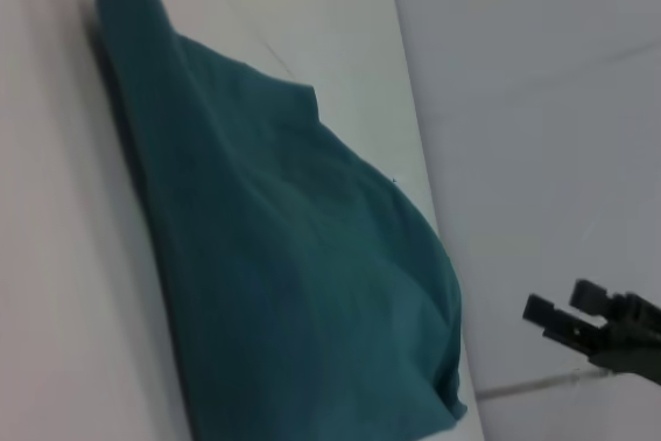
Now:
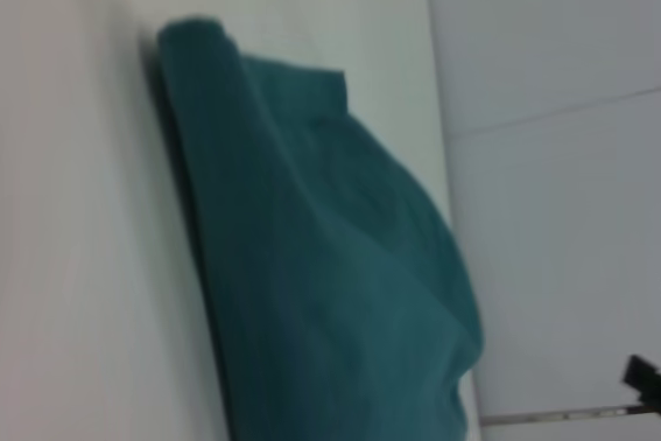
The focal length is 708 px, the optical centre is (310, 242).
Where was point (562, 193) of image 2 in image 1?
[535, 173]
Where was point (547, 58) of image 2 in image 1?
[510, 45]
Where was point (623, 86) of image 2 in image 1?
[584, 66]
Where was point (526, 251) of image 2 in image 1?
[505, 231]
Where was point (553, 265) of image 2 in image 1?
[531, 242]
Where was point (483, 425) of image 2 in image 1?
[479, 399]
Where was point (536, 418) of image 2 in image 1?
[528, 388]
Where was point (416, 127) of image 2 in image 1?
[390, 124]
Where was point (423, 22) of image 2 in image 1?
[389, 20]
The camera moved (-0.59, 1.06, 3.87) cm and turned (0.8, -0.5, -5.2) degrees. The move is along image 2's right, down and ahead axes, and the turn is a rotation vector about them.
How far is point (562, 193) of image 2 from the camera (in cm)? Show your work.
In image 1: (535, 173)
Lens distortion: small
Without the rotation = (535, 173) rotated by (-0.8, 0.5, 5.2) degrees = (546, 204)
Parallax in x = 546 − 562 = -16 px
Pixels from centre = 546 − 310 = 236 px
Depth = (focal length × move right − pixels from centre × move ahead) / parallax = (708 × (-0.59) − 236 × 3.87) / (-16) = (-417.72 − 913.32) / (-16) = -1331.04 / (-16) = 83.2 cm
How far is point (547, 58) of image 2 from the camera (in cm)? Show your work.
In image 1: (510, 45)
Lens distortion: small
Without the rotation = (510, 45) rotated by (-0.8, 0.5, 5.2) degrees = (533, 74)
Parallax in y = 74 − 58 = 16 px
Pixels from centre = 74 − 242 = -168 px
Depth = (focal length × move down − pixels from centre × move ahead) / parallax = (708 × 1.06 − (-168) × 3.87) / 16 = (750.48 − (-650.16)) / 16 = 1400.64 / 16 = 87.5 cm
